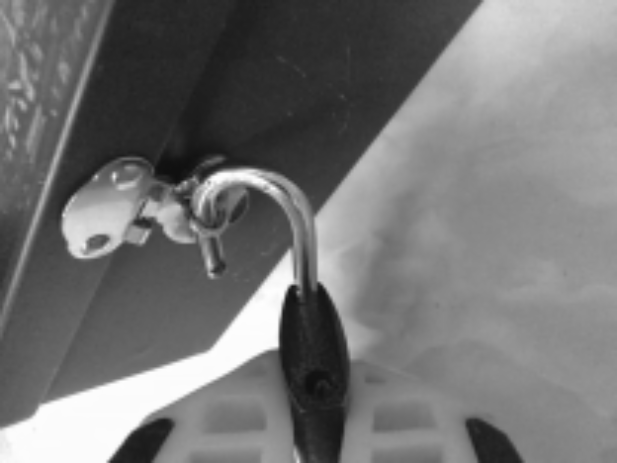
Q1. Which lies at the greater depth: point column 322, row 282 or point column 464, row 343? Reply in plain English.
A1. Farther: point column 322, row 282

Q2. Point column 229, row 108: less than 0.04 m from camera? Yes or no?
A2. no

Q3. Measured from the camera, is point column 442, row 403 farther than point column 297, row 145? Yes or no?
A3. no

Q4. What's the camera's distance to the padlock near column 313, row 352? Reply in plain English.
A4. Estimated at 0.077 m.

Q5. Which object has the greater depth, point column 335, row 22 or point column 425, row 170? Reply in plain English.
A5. The more distant is point column 425, row 170.

